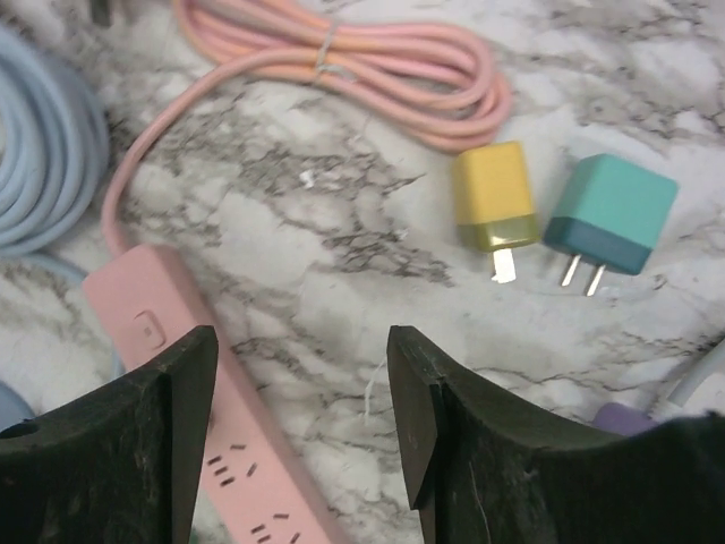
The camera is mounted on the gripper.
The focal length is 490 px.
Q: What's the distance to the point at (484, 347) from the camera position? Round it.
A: 0.26 metres.
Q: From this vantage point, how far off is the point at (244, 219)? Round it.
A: 0.25 metres.
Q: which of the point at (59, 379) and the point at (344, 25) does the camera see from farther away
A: The point at (59, 379).
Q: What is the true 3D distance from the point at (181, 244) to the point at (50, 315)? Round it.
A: 0.09 metres.
